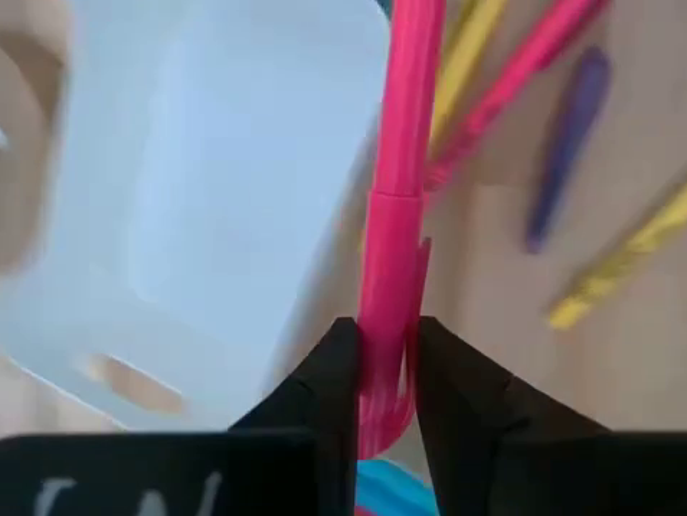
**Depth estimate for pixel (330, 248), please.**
Around 0.244 m.

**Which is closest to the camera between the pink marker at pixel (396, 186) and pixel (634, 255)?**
The pink marker at pixel (396, 186) is the nearer one.

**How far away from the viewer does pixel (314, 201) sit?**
0.239 m.

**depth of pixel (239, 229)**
Approximately 0.253 m.

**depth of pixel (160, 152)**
Maybe 0.255 m.

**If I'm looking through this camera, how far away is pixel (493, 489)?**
Around 0.060 m.

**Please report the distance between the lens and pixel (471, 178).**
The camera is 0.217 m from pixel (471, 178).

